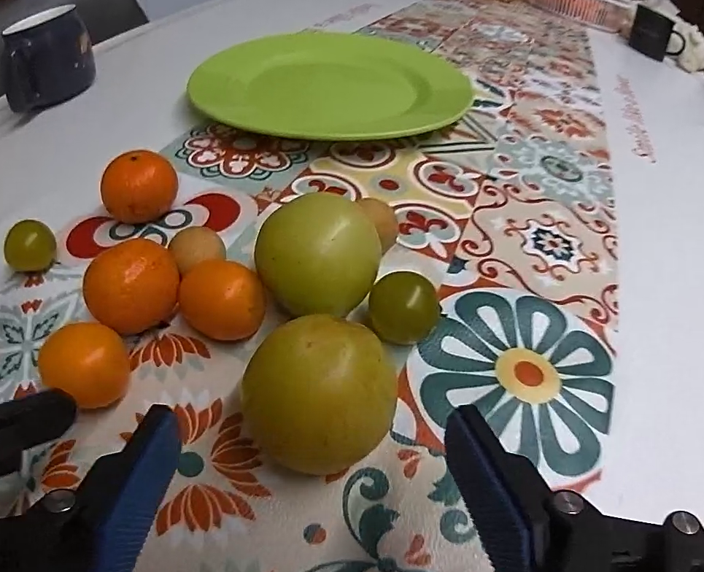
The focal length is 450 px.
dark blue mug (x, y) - (48,56)
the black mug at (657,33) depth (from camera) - 607 mm
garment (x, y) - no garment visible
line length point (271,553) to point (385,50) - 397 mm
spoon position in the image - not visible
